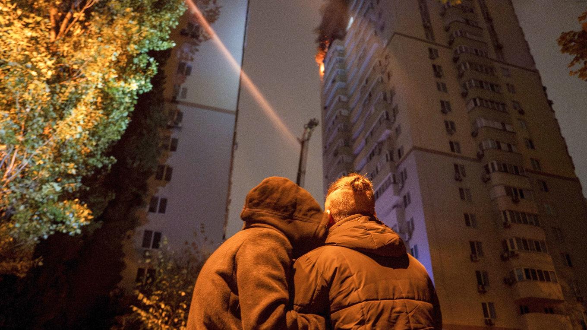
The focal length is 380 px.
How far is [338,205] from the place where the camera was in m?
2.77

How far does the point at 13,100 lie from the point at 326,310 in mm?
10060

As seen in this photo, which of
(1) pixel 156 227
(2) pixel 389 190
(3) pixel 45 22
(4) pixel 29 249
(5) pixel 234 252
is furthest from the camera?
(2) pixel 389 190

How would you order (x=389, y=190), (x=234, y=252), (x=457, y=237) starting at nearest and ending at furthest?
1. (x=234, y=252)
2. (x=457, y=237)
3. (x=389, y=190)

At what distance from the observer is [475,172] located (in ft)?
110

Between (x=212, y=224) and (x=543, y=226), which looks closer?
(x=212, y=224)

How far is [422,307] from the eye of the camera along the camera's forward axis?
2385 mm

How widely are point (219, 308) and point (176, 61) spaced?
31.0 metres

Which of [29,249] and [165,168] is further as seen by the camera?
[165,168]

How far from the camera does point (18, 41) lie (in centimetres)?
872

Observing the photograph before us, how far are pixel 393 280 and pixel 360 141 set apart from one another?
44.1 metres

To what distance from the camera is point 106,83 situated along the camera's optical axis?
452 inches

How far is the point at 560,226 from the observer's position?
34.2m

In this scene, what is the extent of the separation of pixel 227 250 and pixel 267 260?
0.92ft

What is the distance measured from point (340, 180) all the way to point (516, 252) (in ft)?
103

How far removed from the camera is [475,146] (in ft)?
115

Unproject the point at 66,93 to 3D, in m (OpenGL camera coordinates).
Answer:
(-6.06, 1.92, -10.21)

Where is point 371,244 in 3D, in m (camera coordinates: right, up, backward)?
(0.49, -0.50, -2.42)

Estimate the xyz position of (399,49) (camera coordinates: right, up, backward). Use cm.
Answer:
(1079, 1180, -3894)

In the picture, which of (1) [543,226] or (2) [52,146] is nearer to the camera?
(2) [52,146]

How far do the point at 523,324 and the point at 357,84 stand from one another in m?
32.0

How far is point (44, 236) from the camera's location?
35.4 ft

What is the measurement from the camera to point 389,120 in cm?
3841
